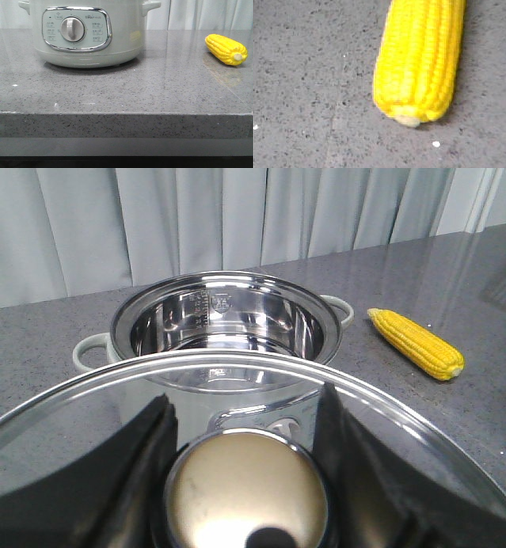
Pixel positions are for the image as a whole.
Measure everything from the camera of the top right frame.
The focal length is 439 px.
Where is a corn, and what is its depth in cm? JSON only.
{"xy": [425, 27], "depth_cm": 27.4}
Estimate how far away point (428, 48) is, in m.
0.27
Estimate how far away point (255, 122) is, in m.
0.31
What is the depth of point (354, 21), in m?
0.34
